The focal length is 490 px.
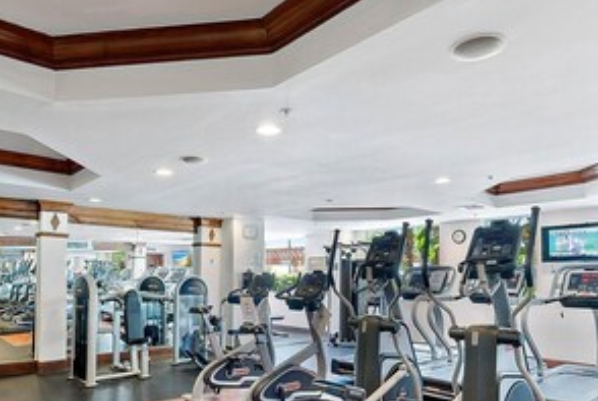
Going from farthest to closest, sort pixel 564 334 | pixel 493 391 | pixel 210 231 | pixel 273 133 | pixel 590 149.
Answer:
pixel 210 231, pixel 564 334, pixel 590 149, pixel 273 133, pixel 493 391

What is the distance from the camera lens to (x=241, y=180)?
19.1 feet

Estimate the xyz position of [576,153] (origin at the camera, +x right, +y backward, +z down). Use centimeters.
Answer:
(256, -501, -37)

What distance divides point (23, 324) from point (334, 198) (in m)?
7.55

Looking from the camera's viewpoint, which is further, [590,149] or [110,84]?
[590,149]

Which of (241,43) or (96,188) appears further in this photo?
(96,188)

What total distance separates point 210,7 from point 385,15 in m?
0.95

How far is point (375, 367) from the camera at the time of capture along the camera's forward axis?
13.8 ft

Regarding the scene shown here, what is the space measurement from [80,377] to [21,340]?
13.3 feet

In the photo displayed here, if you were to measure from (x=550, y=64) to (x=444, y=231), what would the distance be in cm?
717

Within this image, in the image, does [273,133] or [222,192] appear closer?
[273,133]

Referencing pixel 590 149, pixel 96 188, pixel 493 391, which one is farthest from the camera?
pixel 96 188

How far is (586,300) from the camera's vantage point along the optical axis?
155 inches

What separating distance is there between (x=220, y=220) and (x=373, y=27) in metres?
7.23

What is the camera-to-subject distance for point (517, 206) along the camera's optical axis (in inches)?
303

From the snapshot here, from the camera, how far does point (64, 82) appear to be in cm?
306

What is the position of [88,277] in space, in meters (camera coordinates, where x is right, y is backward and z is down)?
(-2.88, -6.30, 1.07)

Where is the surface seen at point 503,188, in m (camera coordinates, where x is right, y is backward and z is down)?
(2.90, -7.52, -0.08)

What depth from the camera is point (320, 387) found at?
4.11 metres

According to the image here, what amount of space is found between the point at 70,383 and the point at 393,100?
5.60 metres

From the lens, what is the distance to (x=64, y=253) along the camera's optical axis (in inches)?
278

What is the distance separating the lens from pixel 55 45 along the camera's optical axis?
9.84ft

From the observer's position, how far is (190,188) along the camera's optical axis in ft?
20.5
